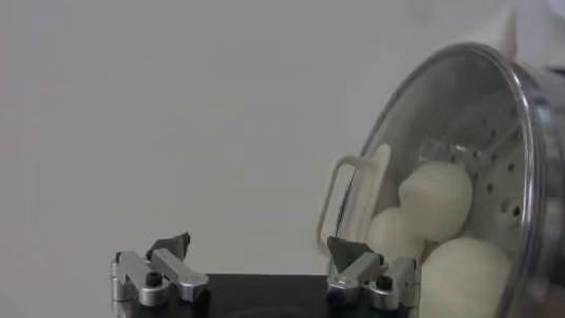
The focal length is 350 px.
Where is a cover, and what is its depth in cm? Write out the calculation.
Position in the image: (457, 188)
Opposite edges: (434, 162), (434, 241)
Span in pixels = 241 - 162 = 79 px
Actual span ≈ 7.6 cm
Distance = focal length · actual span / span in pixels = 350 · 7.6 / 79 = 33.7 cm
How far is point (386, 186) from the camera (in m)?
0.40
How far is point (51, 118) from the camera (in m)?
0.61
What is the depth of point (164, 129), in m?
0.61
